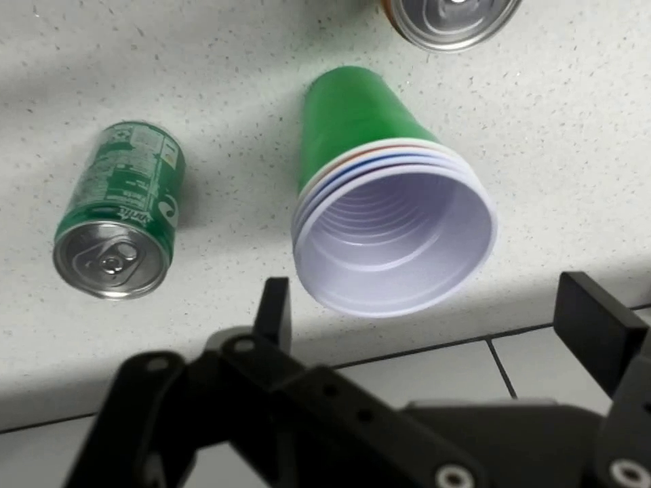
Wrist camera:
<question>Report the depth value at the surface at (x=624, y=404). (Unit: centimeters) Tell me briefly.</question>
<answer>8.7 centimeters.</answer>
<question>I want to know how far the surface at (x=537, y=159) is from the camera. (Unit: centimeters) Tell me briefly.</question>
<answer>The surface at (x=537, y=159) sits about 36.9 centimeters away.</answer>
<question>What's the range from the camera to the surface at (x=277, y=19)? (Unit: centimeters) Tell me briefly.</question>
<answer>Somewhere near 28.3 centimeters.</answer>
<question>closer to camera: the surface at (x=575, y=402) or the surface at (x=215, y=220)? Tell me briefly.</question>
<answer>Going with the surface at (x=215, y=220).</answer>
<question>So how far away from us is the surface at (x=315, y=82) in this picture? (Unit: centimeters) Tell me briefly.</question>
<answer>Maybe 30.8 centimeters.</answer>
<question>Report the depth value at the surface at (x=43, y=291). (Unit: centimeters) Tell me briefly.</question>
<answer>40.9 centimeters from the camera.</answer>
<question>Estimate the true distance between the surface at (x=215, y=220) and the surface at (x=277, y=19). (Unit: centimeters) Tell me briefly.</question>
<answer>It's about 15.5 centimeters.</answer>
